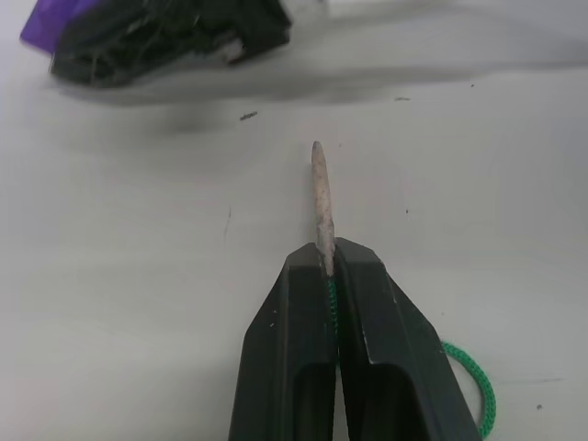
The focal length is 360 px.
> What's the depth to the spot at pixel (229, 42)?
14.4 cm
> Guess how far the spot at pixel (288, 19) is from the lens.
14.5 cm
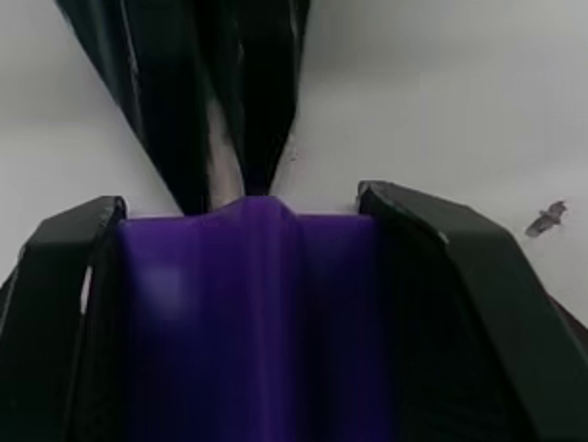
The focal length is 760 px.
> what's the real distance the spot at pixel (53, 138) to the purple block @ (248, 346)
4.3 cm
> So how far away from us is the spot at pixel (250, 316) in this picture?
8.1 cm
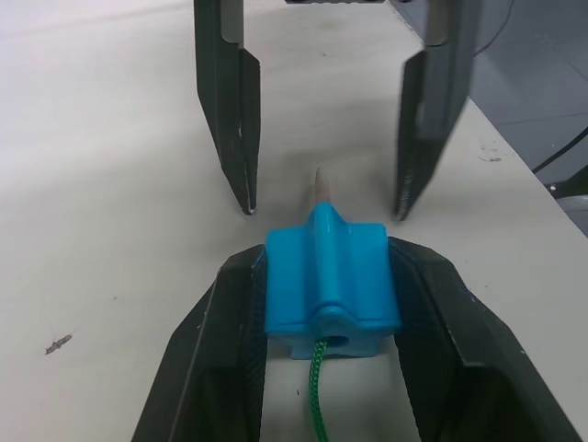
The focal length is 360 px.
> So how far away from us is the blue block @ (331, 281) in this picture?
7.6 cm
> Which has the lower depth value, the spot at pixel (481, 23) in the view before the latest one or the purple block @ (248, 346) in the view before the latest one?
the purple block @ (248, 346) in the view before the latest one
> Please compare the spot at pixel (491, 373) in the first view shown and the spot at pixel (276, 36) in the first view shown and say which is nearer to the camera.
the spot at pixel (491, 373) in the first view shown
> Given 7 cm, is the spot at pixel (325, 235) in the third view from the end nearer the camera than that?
no
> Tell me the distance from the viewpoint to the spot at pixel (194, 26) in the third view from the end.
13.3 cm
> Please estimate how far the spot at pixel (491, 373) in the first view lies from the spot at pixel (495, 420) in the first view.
1.1 cm
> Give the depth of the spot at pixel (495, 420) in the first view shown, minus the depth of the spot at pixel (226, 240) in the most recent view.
-2.8 cm
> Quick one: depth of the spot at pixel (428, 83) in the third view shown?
9.6 cm
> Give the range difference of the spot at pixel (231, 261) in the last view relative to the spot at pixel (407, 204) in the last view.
-2.8 cm
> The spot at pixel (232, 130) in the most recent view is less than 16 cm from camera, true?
yes
